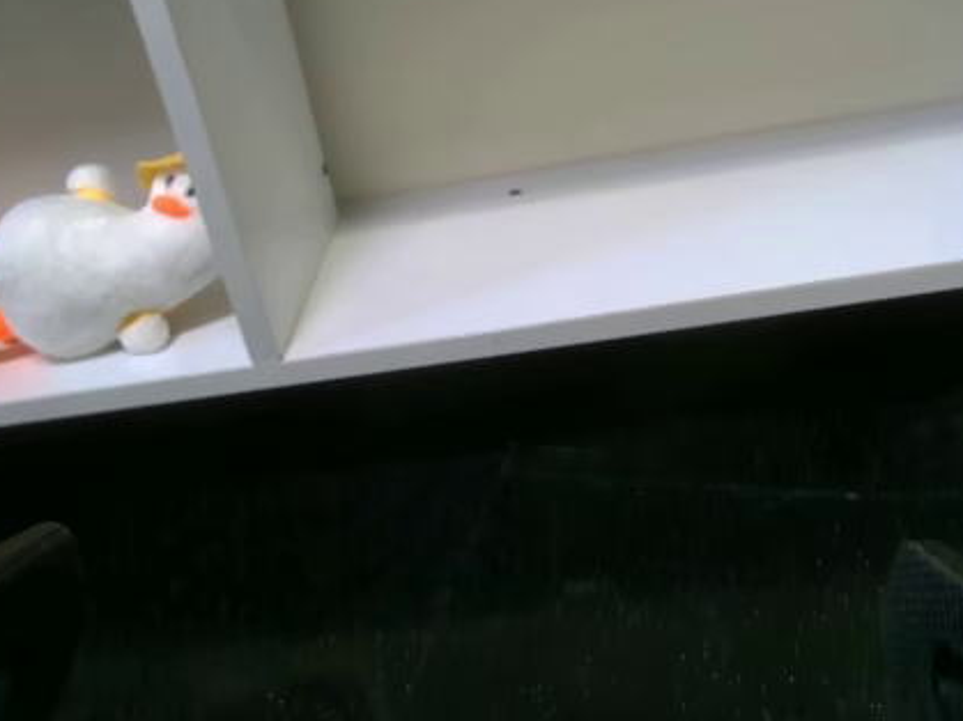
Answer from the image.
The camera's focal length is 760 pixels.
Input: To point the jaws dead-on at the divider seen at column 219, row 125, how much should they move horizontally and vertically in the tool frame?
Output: left 89 millimetres and up 5 millimetres
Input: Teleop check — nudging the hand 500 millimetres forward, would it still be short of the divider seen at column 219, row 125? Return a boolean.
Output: false
